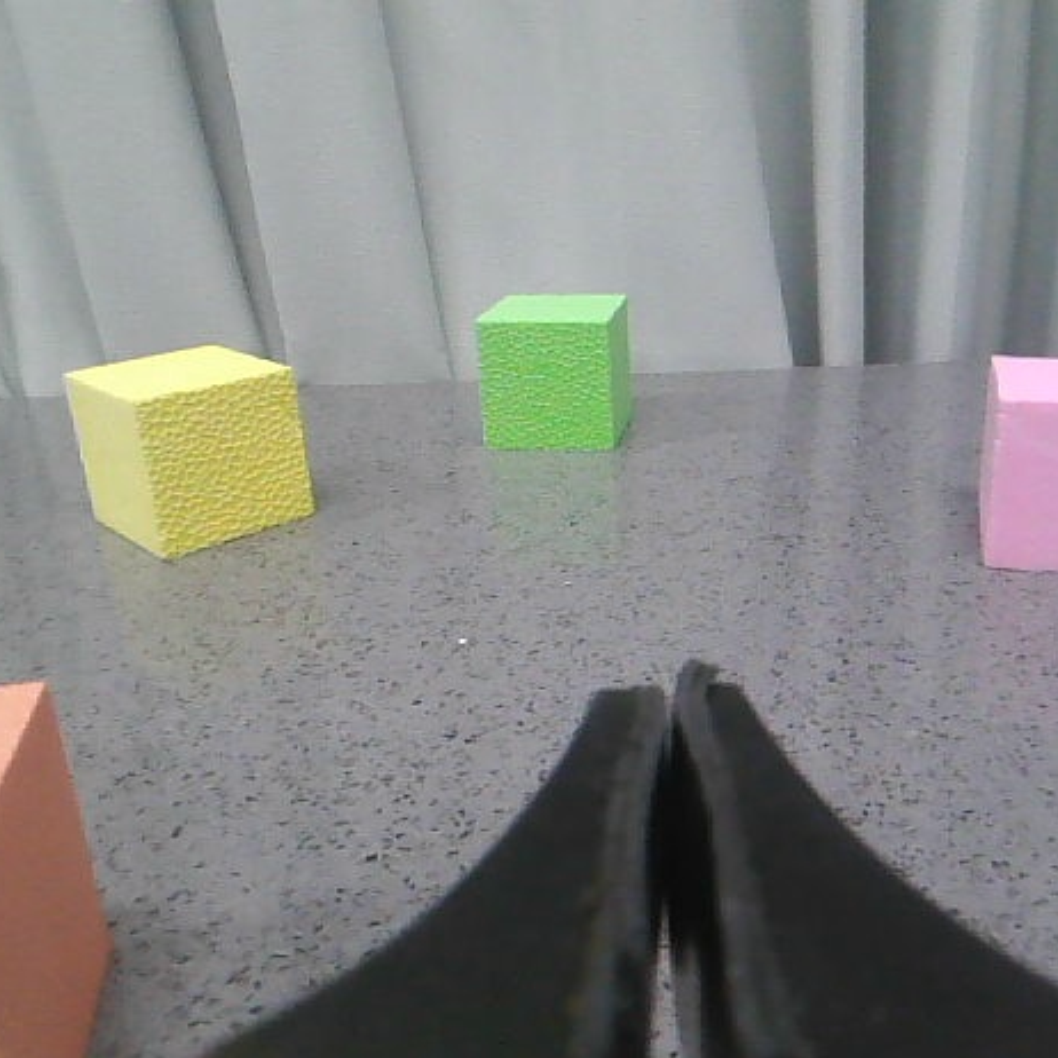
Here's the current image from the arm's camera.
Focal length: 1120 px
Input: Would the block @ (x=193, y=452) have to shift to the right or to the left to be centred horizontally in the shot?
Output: right
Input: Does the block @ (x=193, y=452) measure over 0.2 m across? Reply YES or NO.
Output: NO
